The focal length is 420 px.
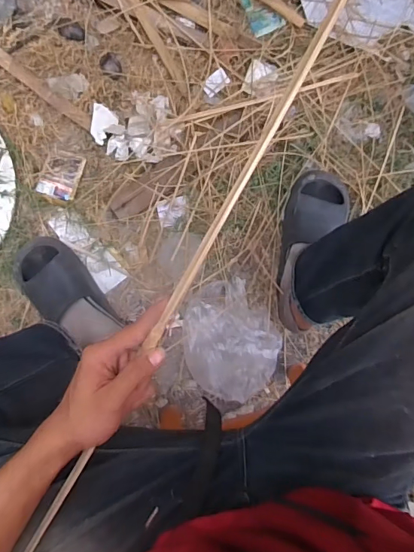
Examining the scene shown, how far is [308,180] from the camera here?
2.605 feet

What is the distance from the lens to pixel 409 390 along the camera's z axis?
0.421m

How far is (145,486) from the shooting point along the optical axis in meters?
0.493

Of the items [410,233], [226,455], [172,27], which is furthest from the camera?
[172,27]

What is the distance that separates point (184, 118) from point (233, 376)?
0.506 meters

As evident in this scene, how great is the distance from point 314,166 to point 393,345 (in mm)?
495

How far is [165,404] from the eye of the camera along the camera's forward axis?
855mm

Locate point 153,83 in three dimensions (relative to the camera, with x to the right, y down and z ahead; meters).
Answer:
(-0.105, -0.374, 0.814)

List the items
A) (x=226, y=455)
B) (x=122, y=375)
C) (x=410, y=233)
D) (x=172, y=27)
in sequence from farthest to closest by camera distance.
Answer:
1. (x=172, y=27)
2. (x=226, y=455)
3. (x=410, y=233)
4. (x=122, y=375)

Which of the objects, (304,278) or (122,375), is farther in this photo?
(304,278)

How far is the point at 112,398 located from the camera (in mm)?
369

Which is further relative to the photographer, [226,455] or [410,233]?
[226,455]

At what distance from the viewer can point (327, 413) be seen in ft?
1.585

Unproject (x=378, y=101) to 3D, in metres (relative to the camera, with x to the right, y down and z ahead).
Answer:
(0.339, -0.345, 0.826)

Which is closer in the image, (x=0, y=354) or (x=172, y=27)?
(x=0, y=354)

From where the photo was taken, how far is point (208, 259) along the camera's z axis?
845 millimetres

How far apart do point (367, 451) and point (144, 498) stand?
0.860ft

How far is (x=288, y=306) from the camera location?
2.568ft

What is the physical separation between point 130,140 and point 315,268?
428 mm

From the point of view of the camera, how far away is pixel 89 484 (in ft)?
1.530

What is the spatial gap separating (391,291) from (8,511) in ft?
1.333

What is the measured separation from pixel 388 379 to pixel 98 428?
28.8cm

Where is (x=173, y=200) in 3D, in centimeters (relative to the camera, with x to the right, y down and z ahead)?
(-6.5, -14.8, 81.9)
